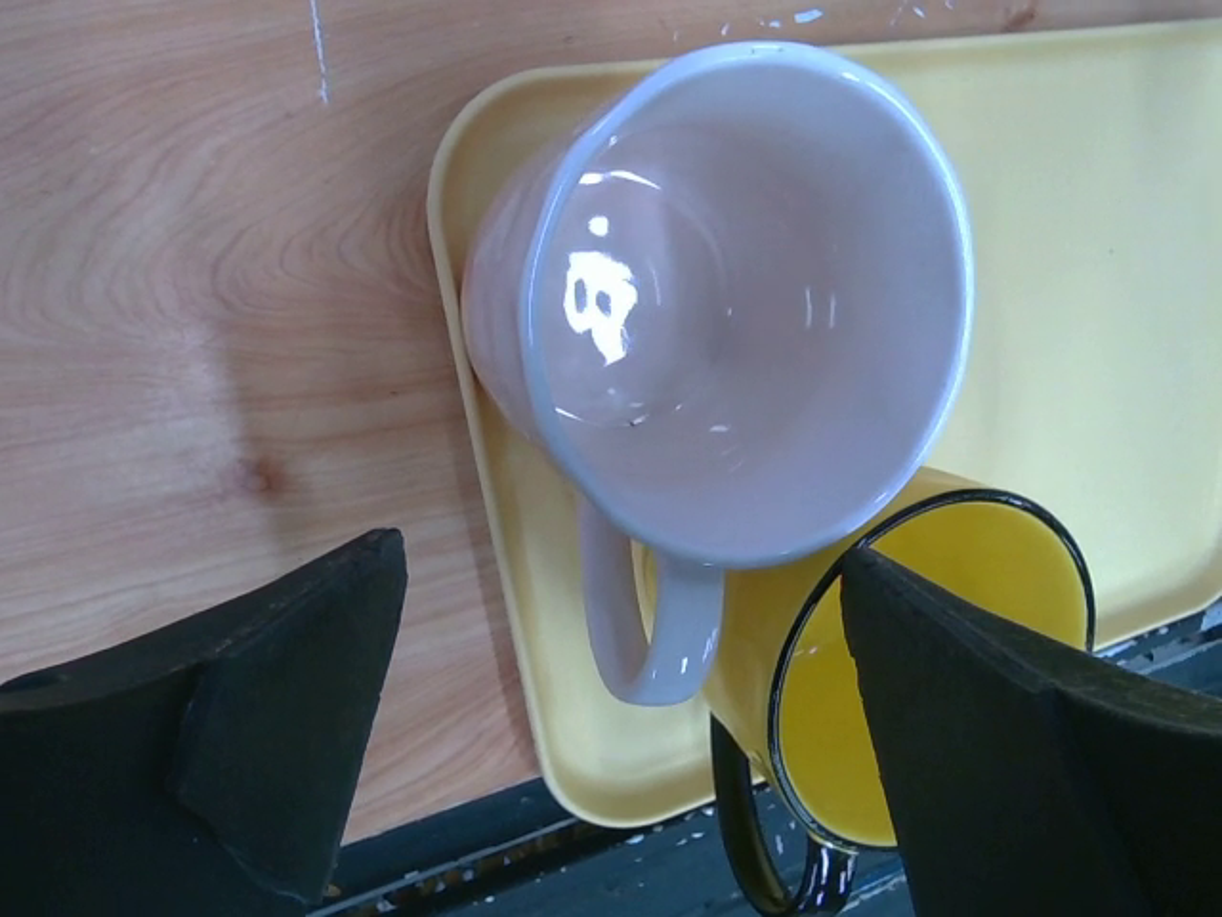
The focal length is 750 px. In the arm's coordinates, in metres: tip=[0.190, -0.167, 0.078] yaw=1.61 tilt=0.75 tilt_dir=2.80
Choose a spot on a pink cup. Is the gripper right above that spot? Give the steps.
Pink cup: at (718, 285)
Going straight down, the gripper lands at: (585, 525)
Offset right in the image: about 0.048 m
Offset up in the image: about 0.057 m
Image right, in the arm's axes = (cos(yaw), sin(yaw)) = (cos(1.61), sin(1.61)) = (-0.039, 0.999)
Image up, in the arm's axes = (-sin(yaw), cos(yaw)) = (-0.999, -0.039)
Move = offset right * image right + offset up * image up = 0.048 * (-0.039, 0.999) + 0.057 * (-0.999, -0.039) = (-0.059, 0.046) m
Goal = tip + move = (0.190, -0.167) + (-0.059, 0.046) = (0.131, -0.121) m
Length of the move = sqrt((-0.059)^2 + 0.046^2) = 0.075 m
Lined up (within 0.02 m)? 0.075 >= 0.02, so no
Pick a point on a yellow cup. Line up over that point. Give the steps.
Yellow cup: at (821, 778)
Going straight down, the gripper lands at: (585, 525)
Offset right in the image: about 0.055 m
Offset up in the image: about -0.061 m
Image right, in the arm's axes = (cos(yaw), sin(yaw)) = (cos(1.61), sin(1.61)) = (-0.039, 0.999)
Image up, in the arm's axes = (-sin(yaw), cos(yaw)) = (-0.999, -0.039)
Move = offset right * image right + offset up * image up = 0.055 * (-0.039, 0.999) + (-0.061) * (-0.999, -0.039) = (0.059, 0.057) m
Goal = tip + move = (0.190, -0.167) + (0.059, 0.057) = (0.249, -0.110) m
Length of the move = sqrt(0.059^2 + 0.057^2) = 0.082 m
Lined up before the move (within 0.02 m)? 0.082 >= 0.02, so no
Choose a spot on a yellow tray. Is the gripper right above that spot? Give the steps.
Yellow tray: at (1079, 134)
Going straight down, the gripper lands at: (585, 525)
Offset right in the image: about 0.181 m
Offset up in the image: about 0.112 m
Image right, in the arm's axes = (cos(yaw), sin(yaw)) = (cos(1.61), sin(1.61)) = (-0.039, 0.999)
Image up, in the arm's axes = (-sin(yaw), cos(yaw)) = (-0.999, -0.039)
Move = offset right * image right + offset up * image up = 0.181 * (-0.039, 0.999) + 0.112 * (-0.999, -0.039) = (-0.119, 0.176) m
Goal = tip + move = (0.190, -0.167) + (-0.119, 0.176) = (0.071, 0.009) m
Length of the move = sqrt((-0.119)^2 + 0.176^2) = 0.212 m
Lined up (within 0.02 m)? 0.212 >= 0.02, so no
